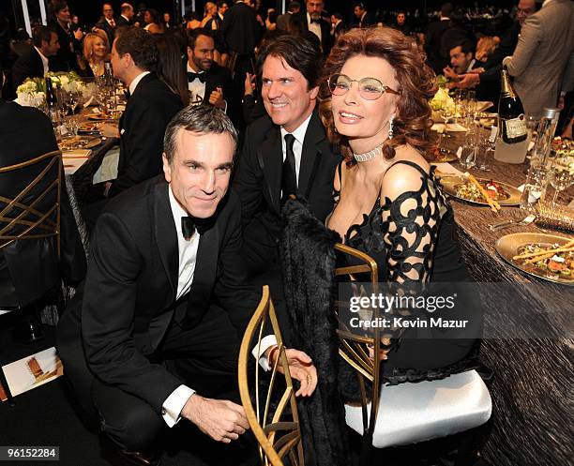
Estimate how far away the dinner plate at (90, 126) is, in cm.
377.7
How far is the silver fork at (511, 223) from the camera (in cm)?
203.3
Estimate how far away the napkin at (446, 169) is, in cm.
273.2
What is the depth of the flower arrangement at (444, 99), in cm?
383.5
